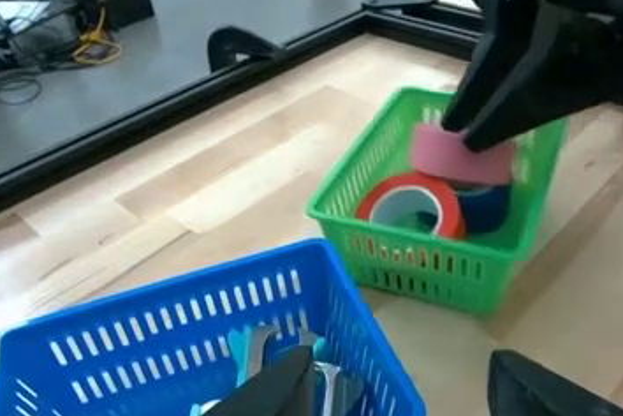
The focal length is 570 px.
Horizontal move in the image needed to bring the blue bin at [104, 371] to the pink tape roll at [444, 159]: right.
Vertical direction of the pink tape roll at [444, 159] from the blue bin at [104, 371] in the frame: up
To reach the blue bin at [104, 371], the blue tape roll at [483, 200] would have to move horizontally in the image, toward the left.
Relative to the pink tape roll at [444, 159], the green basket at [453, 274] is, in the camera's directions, 1 mm to the right, 63 mm down and 21 mm back.
